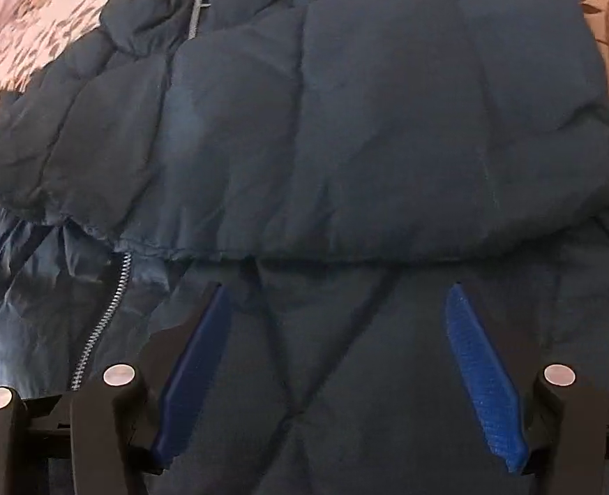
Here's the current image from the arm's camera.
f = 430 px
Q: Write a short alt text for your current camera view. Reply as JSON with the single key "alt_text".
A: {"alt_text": "A dark padded garment with a metal zipper lies spread out beneath a gripper with blue finger pads."}
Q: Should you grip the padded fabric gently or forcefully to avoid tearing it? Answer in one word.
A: Gently
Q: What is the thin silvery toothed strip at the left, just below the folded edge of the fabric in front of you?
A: It is a metal zipper.
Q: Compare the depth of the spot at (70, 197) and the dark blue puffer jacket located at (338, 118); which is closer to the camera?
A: The dark blue puffer jacket located at (338, 118), it seems.
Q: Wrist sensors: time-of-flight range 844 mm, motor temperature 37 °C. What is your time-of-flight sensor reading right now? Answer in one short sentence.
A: My time-of-flight sensor reads 844 mm.
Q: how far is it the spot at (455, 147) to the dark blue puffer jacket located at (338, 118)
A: Roughly 2.2 inches.
